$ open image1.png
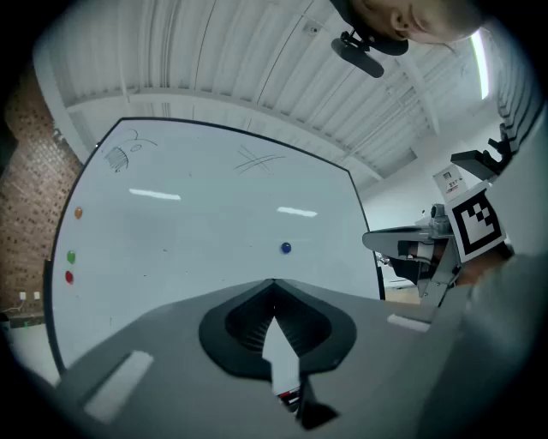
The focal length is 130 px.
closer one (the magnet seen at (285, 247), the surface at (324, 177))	The magnet seen at (285, 247)
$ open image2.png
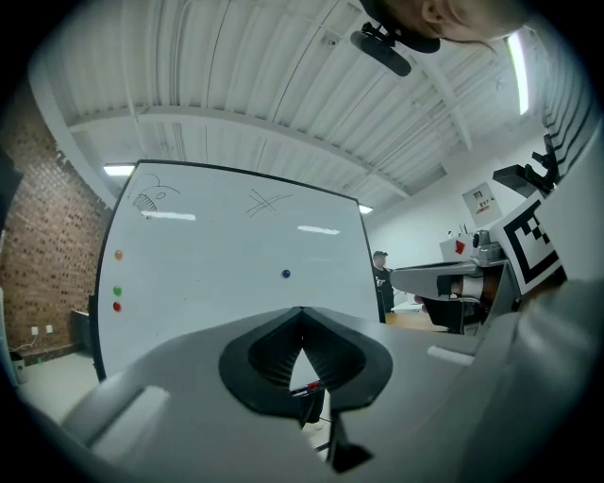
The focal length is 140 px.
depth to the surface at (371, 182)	246.4 cm
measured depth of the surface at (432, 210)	234.6 cm
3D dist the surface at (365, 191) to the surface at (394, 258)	166.5 cm
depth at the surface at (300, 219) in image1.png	40.1 cm
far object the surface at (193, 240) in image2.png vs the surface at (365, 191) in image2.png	The surface at (365, 191) in image2.png
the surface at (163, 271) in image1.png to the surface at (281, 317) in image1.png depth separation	11.3 cm
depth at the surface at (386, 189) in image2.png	270.9 cm
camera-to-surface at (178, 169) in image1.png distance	28.9 cm
